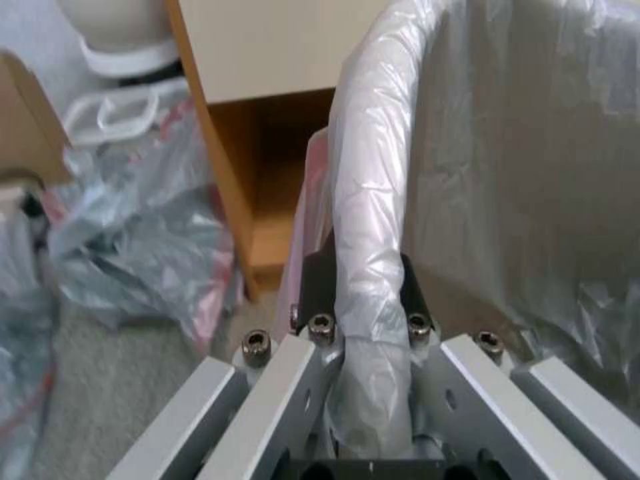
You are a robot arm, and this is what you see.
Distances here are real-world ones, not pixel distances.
Going straight from the spot at [168, 242] to the spot at [117, 145] covers 518 millimetres.
Going straight from the spot at [136, 23] to the spot at [83, 437] covers 725 millimetres.
Going straight from the spot at [23, 87] to the spot at [72, 30] covers 764 millimetres.
The spot at [72, 30] appears at a camera distance of 1218 millimetres.
